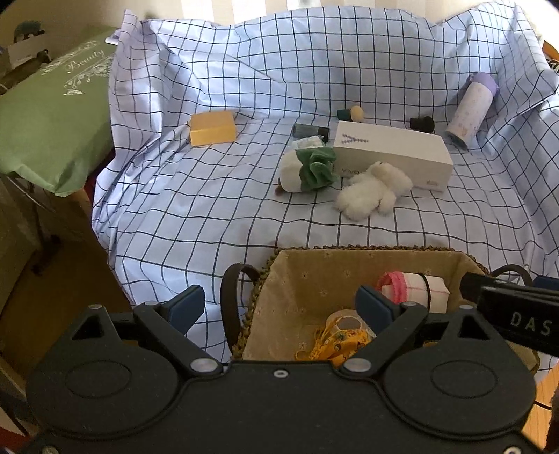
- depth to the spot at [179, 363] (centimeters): 5.8
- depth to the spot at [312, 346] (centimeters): 24.7
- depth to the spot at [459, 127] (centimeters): 38.1
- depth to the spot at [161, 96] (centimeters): 39.0
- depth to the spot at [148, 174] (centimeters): 38.1
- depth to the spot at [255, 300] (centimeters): 19.6
